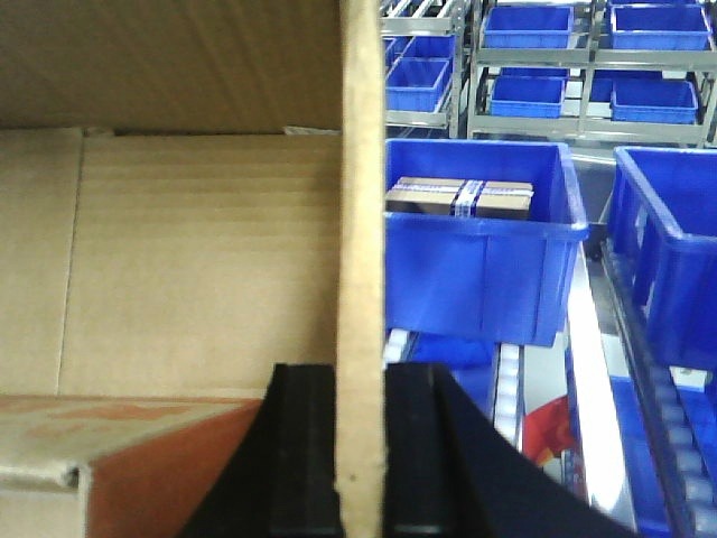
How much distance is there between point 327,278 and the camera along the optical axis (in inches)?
10.95

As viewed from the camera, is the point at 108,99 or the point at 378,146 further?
the point at 108,99

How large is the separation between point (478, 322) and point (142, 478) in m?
0.604

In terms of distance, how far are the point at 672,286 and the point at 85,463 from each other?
643 mm

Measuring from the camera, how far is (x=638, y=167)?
857mm

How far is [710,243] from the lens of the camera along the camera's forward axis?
0.554m

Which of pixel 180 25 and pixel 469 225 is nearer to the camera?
pixel 180 25

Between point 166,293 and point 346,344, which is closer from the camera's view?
point 346,344

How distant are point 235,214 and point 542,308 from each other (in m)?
0.497

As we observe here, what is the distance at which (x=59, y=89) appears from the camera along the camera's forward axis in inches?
10.00

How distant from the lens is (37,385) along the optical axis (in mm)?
285

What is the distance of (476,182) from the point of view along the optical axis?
976 mm

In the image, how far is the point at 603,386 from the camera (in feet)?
2.070

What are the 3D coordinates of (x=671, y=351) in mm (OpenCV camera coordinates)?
(370, 118, 661)

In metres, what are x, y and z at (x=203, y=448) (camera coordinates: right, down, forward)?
(-0.055, 0.071, 0.201)

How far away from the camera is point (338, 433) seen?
0.083m

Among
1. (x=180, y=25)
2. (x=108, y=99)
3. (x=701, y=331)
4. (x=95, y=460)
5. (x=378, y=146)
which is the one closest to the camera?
(x=378, y=146)

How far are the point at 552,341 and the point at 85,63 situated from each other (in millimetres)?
630

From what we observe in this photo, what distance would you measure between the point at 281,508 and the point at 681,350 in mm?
704

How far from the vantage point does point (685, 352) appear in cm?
65.4

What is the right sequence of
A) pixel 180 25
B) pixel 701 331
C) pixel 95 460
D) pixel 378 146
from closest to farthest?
pixel 378 146 < pixel 95 460 < pixel 180 25 < pixel 701 331

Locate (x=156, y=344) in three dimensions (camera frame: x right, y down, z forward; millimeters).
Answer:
(-102, 47, 282)

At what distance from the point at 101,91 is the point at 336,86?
109mm
